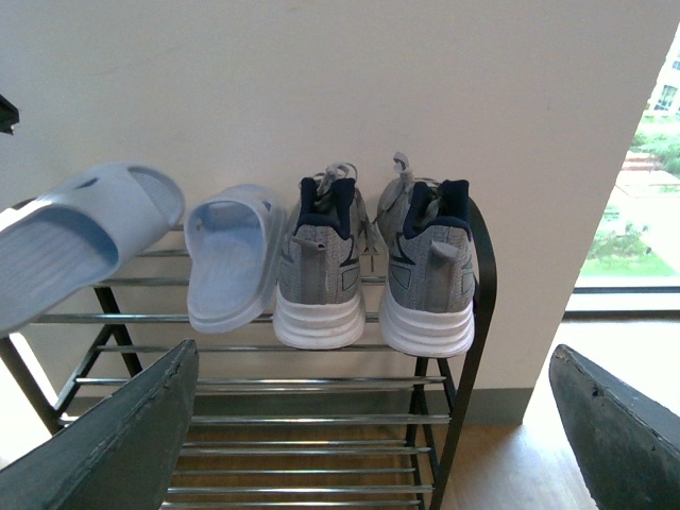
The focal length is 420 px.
To line up with the grey sneaker at column 423, row 222, the gripper must shift right.
To be level with the white sole at column 421, row 334, the gripper must still advance 0.181m.
To center on the white sole at column 421, row 334, the arm must translate right.
Only counting the approach direction, the grey sneaker at column 423, row 222 is forward of the fingertip plane by 0.216m.
